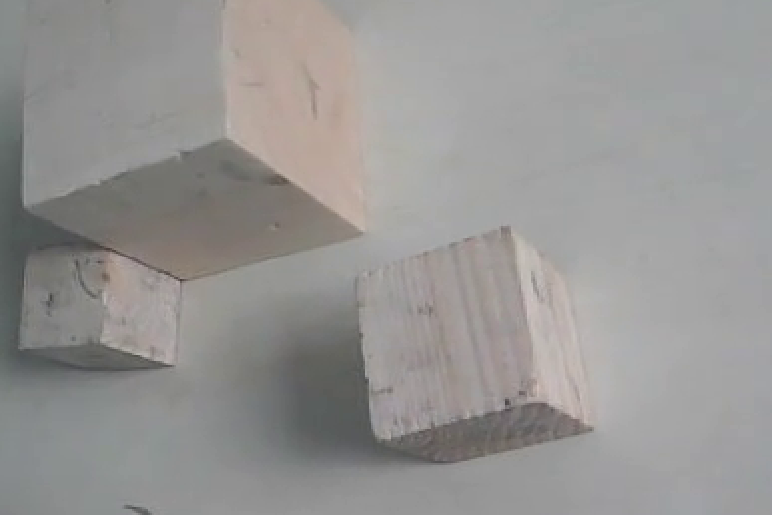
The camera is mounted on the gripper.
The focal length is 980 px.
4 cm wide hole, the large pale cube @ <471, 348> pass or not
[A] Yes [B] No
B
